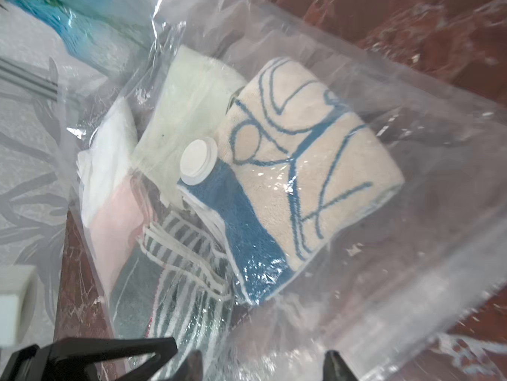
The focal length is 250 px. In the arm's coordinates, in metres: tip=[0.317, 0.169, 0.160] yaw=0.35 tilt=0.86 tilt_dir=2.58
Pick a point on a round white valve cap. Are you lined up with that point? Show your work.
Round white valve cap: pixel (198, 162)
Where the gripper would land if lowered vertically: (366, 306)
Gap right in the picture: about -0.153 m
Gap up in the picture: about 0.138 m
Picture right, in the arm's axes = (cos(yaw), sin(yaw)) = (cos(0.35), sin(0.35)) = (0.939, 0.343)
Picture up, in the arm's axes = (-sin(yaw), cos(yaw)) = (-0.343, 0.939)
Move = gap right * picture right + gap up * picture up = -0.153 * (0.939, 0.343) + 0.138 * (-0.343, 0.939) = (-0.191, 0.077) m
Goal = tip + move = (0.317, 0.169) + (-0.191, 0.077) = (0.126, 0.246) m
Length of the move = sqrt((-0.191)^2 + 0.077^2) = 0.206 m
Lined up (within 0.02 m)? 0.206 >= 0.02, so no
